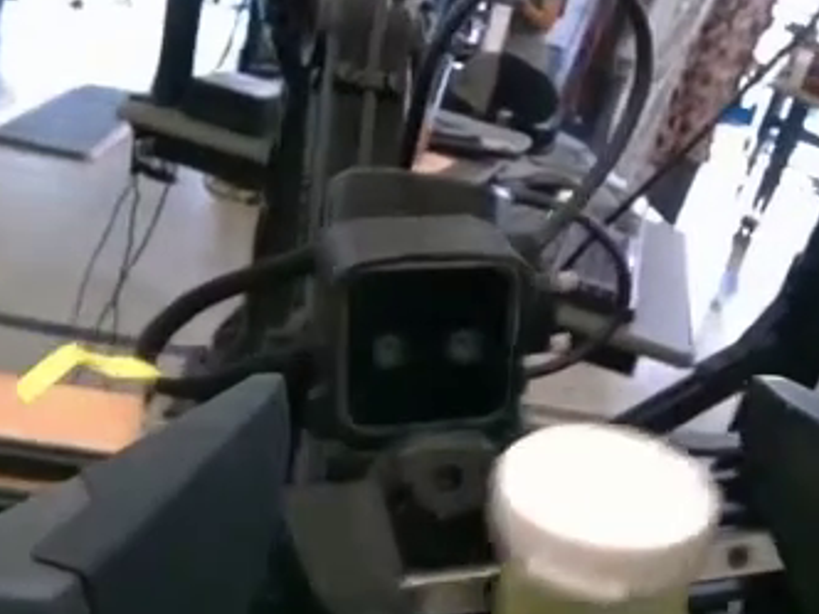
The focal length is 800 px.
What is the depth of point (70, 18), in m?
5.036
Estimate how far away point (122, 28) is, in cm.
505.5
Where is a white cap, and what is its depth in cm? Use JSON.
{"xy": [605, 496], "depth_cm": 9.4}
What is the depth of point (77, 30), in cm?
508.9
